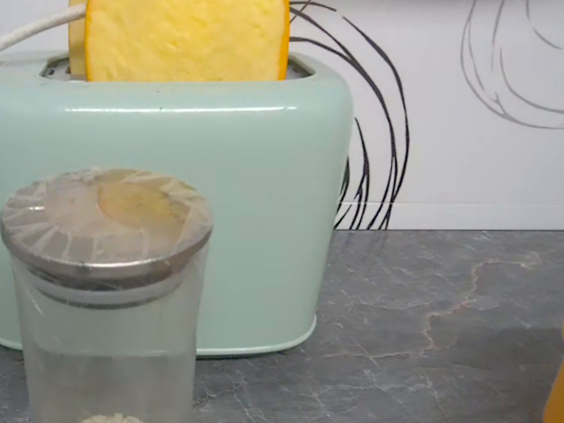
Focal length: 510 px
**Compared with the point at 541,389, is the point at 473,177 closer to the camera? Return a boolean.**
false

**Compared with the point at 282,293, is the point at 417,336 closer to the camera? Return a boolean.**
false

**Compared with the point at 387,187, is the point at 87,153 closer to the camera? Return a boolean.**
true

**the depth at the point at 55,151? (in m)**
0.238

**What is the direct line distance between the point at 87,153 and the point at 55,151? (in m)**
0.017

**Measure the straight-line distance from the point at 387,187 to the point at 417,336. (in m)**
0.215

